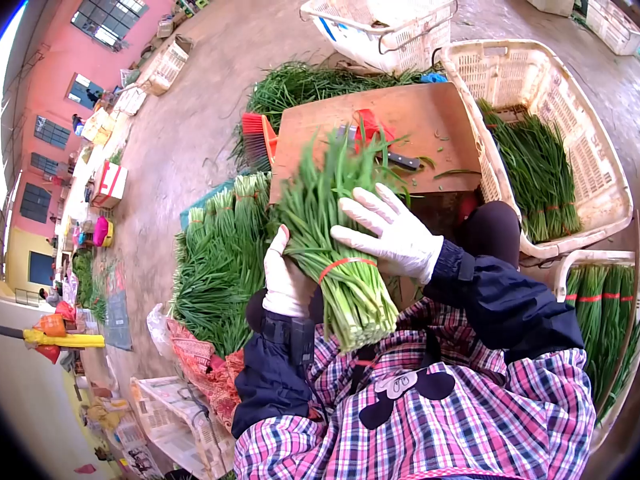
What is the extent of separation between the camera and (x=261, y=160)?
1067 mm

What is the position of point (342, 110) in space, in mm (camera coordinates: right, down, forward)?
(68, -402, 689)

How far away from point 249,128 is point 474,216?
1.01m

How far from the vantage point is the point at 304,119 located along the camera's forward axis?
2.463 feet

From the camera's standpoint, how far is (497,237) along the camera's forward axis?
0.35 metres

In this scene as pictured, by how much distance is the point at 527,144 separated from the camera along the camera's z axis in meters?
0.60

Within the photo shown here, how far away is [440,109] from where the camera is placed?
1.812 feet

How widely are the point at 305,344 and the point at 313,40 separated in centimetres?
172.0

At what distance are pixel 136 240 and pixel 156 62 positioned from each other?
2.00 metres

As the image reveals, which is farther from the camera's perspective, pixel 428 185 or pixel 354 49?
pixel 354 49

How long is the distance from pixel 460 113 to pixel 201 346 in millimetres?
1189

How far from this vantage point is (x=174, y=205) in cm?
144.3

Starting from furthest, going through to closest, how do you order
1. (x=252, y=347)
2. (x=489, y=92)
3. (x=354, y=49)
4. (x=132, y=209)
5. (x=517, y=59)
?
(x=132, y=209) → (x=354, y=49) → (x=489, y=92) → (x=517, y=59) → (x=252, y=347)

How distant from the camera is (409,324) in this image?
50.1cm

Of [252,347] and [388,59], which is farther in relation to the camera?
[388,59]

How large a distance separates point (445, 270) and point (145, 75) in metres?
3.35

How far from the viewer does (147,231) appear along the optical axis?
161.1cm

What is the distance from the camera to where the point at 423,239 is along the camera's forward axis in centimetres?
31.7

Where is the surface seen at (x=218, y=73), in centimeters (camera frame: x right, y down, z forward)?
(-88.7, -139.6, 160.4)

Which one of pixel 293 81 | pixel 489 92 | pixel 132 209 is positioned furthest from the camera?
pixel 132 209

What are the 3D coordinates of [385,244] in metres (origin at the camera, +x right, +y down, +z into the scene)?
(0.082, 0.006, 0.304)

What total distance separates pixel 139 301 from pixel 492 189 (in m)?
2.21

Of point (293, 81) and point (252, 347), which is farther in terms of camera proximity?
point (293, 81)
